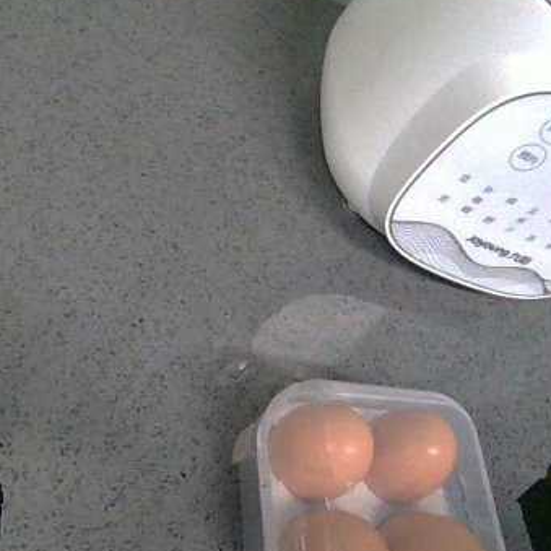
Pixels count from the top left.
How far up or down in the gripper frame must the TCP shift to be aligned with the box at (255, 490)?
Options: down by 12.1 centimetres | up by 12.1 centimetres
down by 12.1 centimetres
